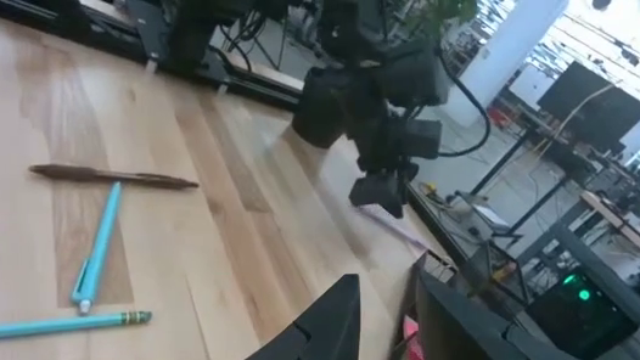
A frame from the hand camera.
Along the tool's pointing axis, how far past the tip is the teal pen at (84, 293) in centimeters?
13.6 cm
Along the tool's pointing axis, how far past the tip is the dark brown pen at (65, 172) in centimeters?
22.9 cm
To line the hand up with the teal pen at (84, 293), how far left or right, and how far up or down in centimeters?
19.2 cm to the left and 8.4 cm down
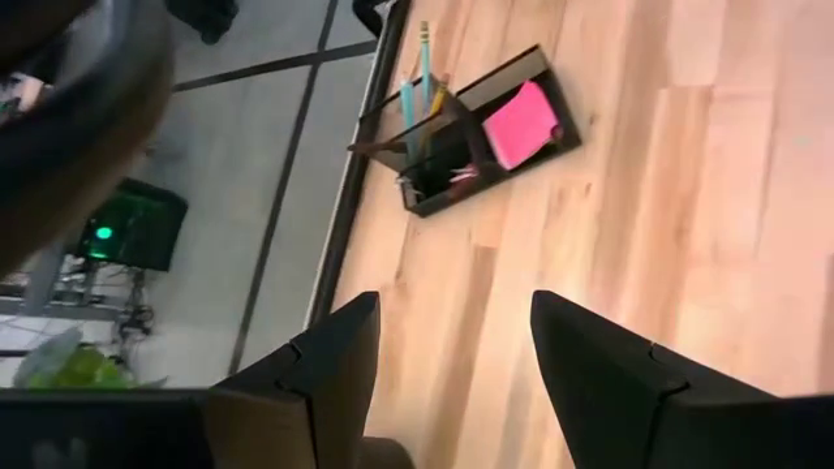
Along the tool's pointing axis, how far past the tip is the organizer at (447, 137) in centimeters?
40.5 cm
